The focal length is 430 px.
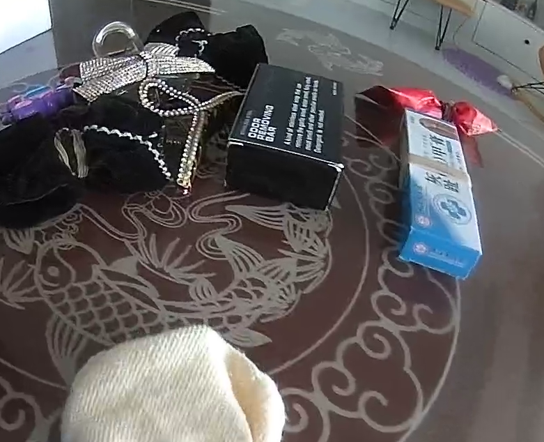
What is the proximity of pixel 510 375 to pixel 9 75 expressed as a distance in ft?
1.35

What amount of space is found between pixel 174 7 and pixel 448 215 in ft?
1.27

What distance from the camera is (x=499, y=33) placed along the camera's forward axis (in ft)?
6.85

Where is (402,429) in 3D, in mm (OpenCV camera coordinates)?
(56, 80, 153)

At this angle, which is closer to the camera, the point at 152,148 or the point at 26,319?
the point at 26,319

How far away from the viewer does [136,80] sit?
21.9 centimetres

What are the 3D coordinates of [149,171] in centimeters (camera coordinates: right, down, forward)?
(-5.8, -2.6, 20.2)

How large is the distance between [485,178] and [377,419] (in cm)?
22.1

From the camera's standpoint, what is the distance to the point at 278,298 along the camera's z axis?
18.6 cm

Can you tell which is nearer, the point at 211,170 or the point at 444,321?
the point at 444,321

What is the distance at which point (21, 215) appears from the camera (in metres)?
0.18

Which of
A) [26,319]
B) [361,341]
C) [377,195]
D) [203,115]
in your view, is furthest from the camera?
[377,195]

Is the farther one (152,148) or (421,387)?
(152,148)

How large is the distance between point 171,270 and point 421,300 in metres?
0.12

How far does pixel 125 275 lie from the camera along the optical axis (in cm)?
17.9

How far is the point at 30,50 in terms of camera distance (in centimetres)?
34.1

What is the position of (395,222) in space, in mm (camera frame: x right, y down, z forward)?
(70, -1, 237)

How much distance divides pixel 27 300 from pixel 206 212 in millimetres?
96

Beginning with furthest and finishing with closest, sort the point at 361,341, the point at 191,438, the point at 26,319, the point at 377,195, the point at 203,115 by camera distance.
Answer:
the point at 377,195, the point at 203,115, the point at 361,341, the point at 26,319, the point at 191,438

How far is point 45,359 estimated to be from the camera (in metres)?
0.14

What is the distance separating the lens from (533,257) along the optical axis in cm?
25.1

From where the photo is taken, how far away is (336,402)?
0.513ft

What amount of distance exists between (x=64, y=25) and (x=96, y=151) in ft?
0.99
